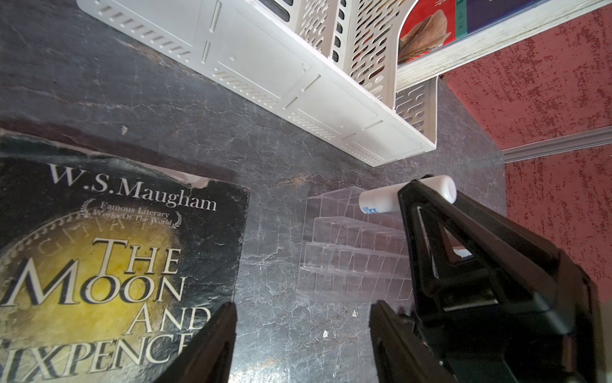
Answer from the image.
In the wrist view, how should the gripper be shifted to sit in line with the dark Maugham book @ x=122, y=234? Answer: 11.7 cm to the left and 0.2 cm up.
Compute the distance along the gripper's forward axis from the finger tips to the dark Maugham book @ x=122, y=234. Answer: 4.9 cm.
